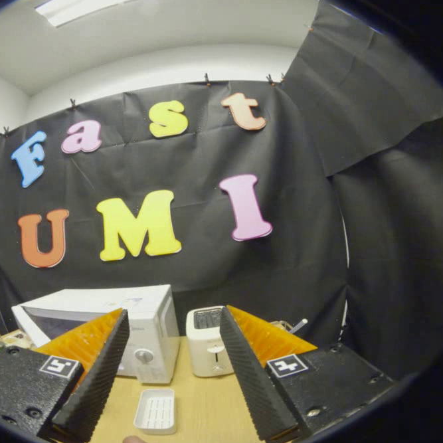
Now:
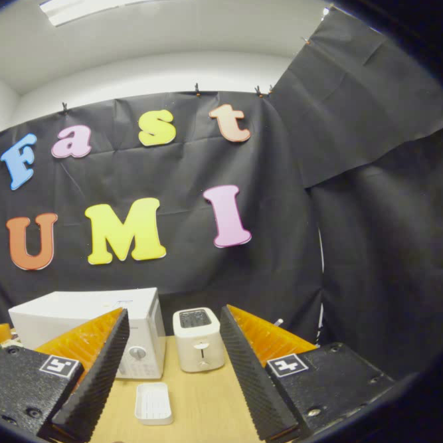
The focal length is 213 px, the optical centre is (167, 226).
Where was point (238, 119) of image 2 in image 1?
[251, 107]
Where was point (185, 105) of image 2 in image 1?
[196, 96]
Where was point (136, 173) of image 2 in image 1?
[148, 165]
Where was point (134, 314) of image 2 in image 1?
[140, 314]
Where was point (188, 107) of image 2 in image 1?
[199, 97]
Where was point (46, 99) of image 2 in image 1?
[56, 98]
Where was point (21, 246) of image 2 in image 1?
[33, 243]
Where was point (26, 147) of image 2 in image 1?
[36, 145]
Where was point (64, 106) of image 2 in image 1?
[72, 102]
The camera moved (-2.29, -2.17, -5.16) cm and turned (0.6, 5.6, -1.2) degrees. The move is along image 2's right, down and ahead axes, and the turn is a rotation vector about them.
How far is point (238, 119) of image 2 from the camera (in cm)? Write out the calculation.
Match in image 1: (251, 107)
Lens distortion: too large to triangulate
Depth ≈ 98.6 cm
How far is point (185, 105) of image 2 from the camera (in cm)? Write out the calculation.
Match in image 1: (196, 96)
Lens distortion: too large to triangulate
Depth ≈ 101.9 cm
